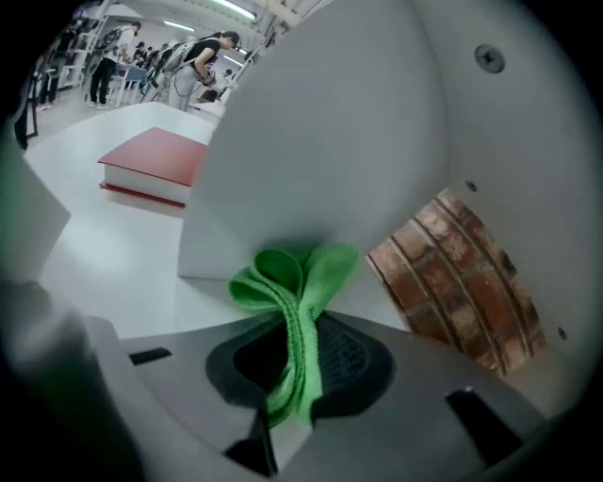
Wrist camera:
Can you tell me which is farther away, the green cloth at pixel (292, 278) or the white divider panel at pixel (310, 141)?

the green cloth

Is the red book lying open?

No, the red book is closed.

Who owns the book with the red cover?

The photo doesn't show who owns the book, so I can't tell.

camera to the point at (220, 243) distance pls
Use centimetres.

8.6 centimeters

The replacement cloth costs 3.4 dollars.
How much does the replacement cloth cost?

3.4 dollars

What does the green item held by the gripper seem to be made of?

It seems to be made of soft fabric.

